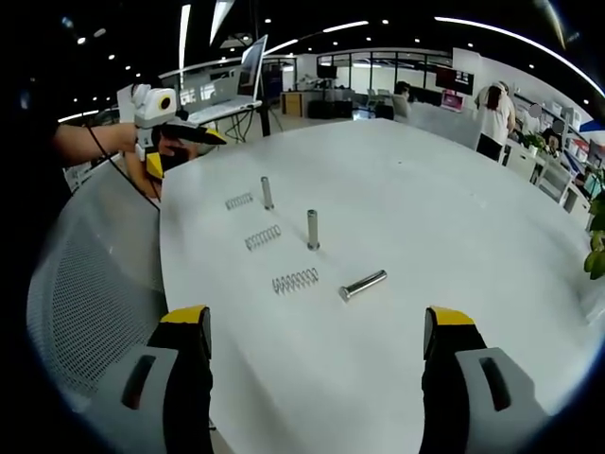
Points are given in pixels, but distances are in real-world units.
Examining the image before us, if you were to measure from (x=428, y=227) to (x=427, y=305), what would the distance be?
14.8cm

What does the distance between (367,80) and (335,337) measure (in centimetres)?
576.6

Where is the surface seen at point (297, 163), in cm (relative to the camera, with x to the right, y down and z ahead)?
(-3.6, -15.6, 49.9)

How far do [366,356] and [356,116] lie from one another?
5.013 meters

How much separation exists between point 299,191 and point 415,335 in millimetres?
313

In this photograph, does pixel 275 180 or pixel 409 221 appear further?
pixel 275 180

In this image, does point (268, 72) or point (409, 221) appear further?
point (268, 72)

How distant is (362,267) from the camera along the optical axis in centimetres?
24.0

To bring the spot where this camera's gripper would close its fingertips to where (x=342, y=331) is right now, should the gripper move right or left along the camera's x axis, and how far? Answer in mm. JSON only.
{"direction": "right", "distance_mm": 27}

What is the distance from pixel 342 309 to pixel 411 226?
18.3 cm

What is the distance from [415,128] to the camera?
0.946 meters

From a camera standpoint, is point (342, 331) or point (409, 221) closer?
point (342, 331)

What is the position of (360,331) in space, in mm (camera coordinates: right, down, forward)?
(49, 107, 175)

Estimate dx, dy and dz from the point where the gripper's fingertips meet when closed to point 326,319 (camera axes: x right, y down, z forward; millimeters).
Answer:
(12, 36, 63)

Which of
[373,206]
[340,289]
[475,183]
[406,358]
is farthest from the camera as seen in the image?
[475,183]

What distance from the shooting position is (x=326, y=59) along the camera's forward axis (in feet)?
13.856

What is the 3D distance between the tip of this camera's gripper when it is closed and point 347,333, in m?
0.075

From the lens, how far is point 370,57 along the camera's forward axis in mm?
3721

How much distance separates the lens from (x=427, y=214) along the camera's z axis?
317 mm

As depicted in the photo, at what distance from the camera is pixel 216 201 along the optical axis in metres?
0.371

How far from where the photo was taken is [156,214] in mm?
348

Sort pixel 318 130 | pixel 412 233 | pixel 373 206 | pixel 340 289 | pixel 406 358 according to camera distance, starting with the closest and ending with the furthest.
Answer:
pixel 406 358 < pixel 340 289 < pixel 412 233 < pixel 373 206 < pixel 318 130

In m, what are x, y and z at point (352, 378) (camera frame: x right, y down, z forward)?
(0.037, 0.139, 0.137)

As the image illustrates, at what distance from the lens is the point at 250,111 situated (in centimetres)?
55.8

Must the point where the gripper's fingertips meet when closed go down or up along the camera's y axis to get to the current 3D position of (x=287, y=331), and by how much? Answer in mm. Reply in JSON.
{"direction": "down", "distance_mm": 46}

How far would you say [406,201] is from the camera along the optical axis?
1.141 ft

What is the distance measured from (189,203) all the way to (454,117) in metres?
1.264
